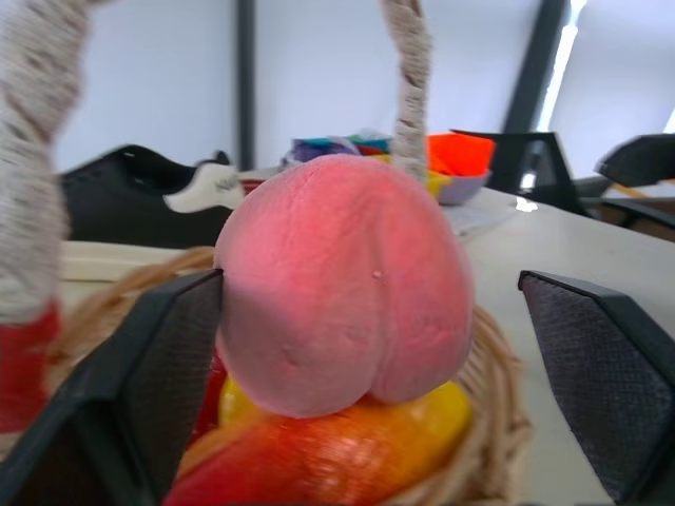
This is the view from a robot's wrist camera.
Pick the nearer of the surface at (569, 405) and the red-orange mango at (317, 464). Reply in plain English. Measured from the camera, the closer of the surface at (569, 405) and the red-orange mango at (317, 464) is the surface at (569, 405).
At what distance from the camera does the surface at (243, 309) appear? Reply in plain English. The photo places the surface at (243, 309) at a depth of 9.4 centimeters.
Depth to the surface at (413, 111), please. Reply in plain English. The distance between the camera and the surface at (413, 111) comes out to 19.3 centimeters.
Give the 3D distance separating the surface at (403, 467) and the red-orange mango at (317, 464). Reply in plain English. Straight-line distance, the surface at (403, 467) to the red-orange mango at (317, 464): 2.4 centimeters.
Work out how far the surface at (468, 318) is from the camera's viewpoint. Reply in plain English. Along the camera's viewing axis, the surface at (468, 318) is 10.7 centimeters out.
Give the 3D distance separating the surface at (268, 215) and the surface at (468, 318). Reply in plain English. The distance from the surface at (268, 215) to the surface at (468, 318) is 5.7 centimeters.
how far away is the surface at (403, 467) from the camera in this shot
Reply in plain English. Measured from the camera, the surface at (403, 467) is 11.5 centimeters away.
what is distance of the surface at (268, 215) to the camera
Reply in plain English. Seen from the camera, the surface at (268, 215) lies at a depth of 9.7 centimeters.
